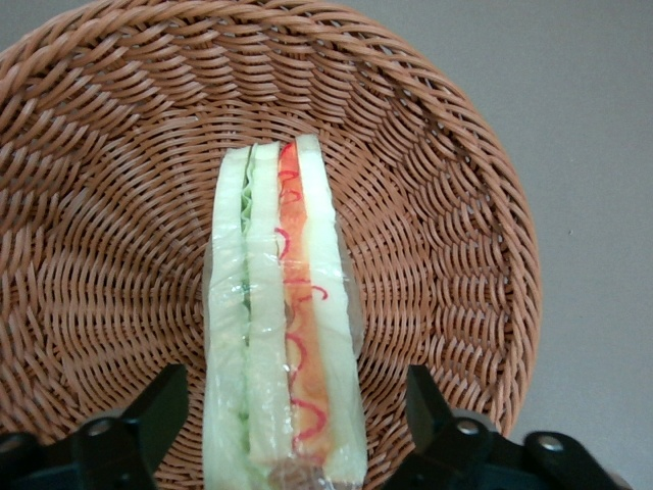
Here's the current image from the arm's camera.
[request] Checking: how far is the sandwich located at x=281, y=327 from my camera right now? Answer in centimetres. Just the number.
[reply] 13.2
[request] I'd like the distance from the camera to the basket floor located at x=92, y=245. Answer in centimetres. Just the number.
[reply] 20.8
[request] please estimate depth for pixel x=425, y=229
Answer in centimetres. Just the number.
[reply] 22.4
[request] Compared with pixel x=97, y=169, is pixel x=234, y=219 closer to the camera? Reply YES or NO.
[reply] YES
